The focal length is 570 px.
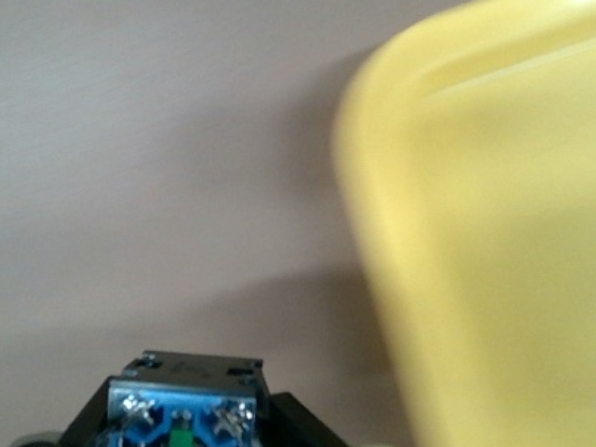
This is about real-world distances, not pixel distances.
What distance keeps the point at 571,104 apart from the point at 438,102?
0.154 ft

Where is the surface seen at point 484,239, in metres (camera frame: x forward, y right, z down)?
(0.221, 0.069, 0.006)

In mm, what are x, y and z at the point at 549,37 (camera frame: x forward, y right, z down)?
(192, 82, -61)

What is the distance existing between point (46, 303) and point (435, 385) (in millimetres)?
159

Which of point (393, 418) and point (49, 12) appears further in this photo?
point (393, 418)

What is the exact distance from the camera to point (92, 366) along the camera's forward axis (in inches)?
9.06

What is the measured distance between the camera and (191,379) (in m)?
0.123

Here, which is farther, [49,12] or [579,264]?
[579,264]

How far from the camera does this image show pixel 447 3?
8.06 inches

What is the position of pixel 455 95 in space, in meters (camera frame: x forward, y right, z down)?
(0.209, 0.056, -0.046)

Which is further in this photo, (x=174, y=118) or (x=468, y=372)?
(x=468, y=372)

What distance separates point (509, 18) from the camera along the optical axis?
17.2 cm

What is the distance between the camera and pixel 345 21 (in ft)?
0.671

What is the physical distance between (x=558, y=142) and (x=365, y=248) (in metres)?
0.079

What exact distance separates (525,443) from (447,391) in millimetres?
39

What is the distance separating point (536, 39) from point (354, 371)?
0.137 m

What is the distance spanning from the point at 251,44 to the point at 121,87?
0.051 meters

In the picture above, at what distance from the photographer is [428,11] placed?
205 mm

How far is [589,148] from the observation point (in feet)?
0.706

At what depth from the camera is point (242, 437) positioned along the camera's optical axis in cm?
11.7

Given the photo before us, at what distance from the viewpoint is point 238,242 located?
220mm
